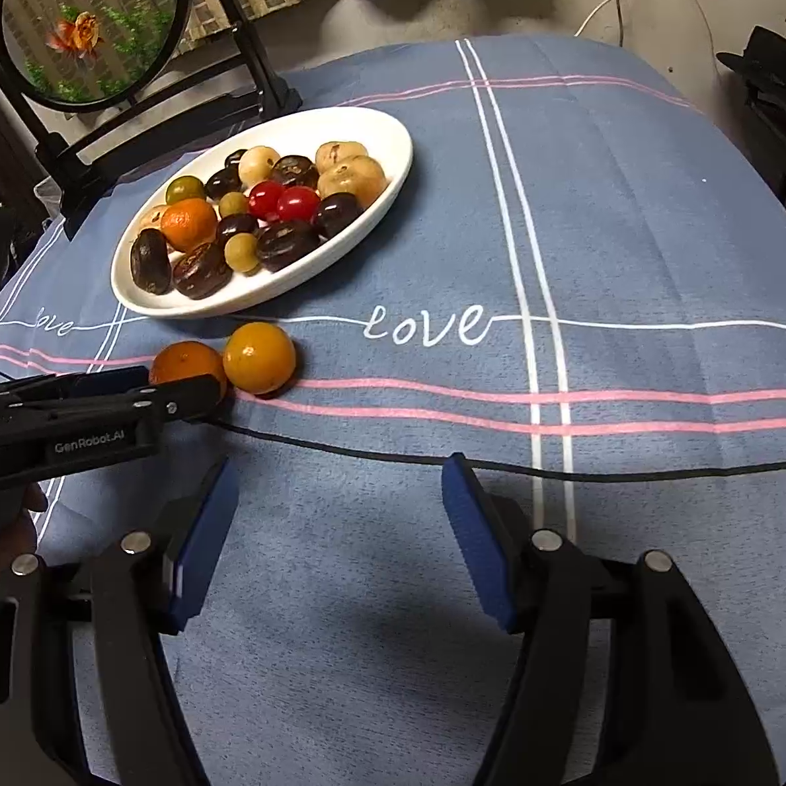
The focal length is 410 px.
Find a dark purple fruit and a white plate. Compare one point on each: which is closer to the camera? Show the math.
Dark purple fruit: at (283, 244), depth ≈ 23.2 cm
White plate: at (294, 133), depth ≈ 34.5 cm
Compare the depths: 23.2 < 34.5
Closer: dark purple fruit
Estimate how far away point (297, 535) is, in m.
0.165
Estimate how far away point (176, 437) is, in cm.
21.8
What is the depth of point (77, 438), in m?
0.116
